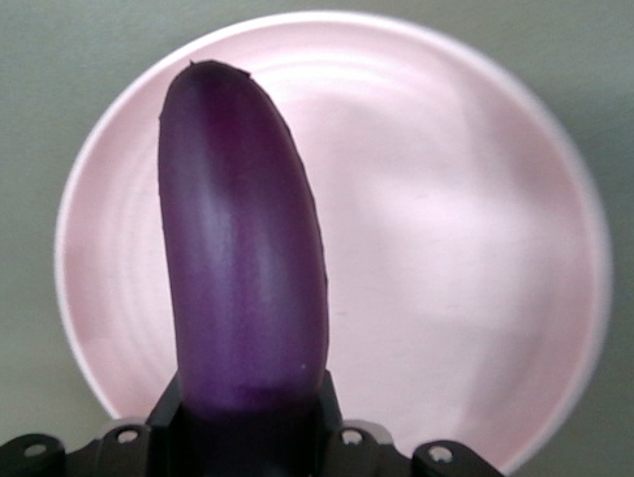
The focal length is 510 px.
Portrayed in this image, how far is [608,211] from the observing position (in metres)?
0.187

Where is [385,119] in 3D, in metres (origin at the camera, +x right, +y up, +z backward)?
(0.024, 0.042, -0.178)

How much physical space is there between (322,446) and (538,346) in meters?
0.106

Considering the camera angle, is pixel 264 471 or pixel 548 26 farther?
pixel 548 26

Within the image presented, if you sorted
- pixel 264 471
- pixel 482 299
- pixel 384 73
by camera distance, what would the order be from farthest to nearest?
pixel 482 299
pixel 384 73
pixel 264 471

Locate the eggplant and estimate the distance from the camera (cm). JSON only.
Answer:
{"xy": [241, 284], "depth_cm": 10.3}

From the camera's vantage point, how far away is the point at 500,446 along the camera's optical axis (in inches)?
7.76

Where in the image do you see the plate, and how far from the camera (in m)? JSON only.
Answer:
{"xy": [462, 235], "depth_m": 0.187}

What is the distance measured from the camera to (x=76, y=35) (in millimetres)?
185

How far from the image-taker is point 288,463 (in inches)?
4.62

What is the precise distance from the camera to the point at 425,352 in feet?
0.659

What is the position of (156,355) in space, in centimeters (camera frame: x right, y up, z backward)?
(-6.8, -4.9, -21.0)

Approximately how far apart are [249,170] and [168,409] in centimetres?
7.1

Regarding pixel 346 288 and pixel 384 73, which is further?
pixel 346 288

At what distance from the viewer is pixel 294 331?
0.360 ft

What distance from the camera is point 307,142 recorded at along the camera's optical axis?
183mm

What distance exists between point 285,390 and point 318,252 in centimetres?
3.1

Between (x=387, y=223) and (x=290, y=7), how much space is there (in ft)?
0.280

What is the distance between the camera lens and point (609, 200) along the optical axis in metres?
0.186
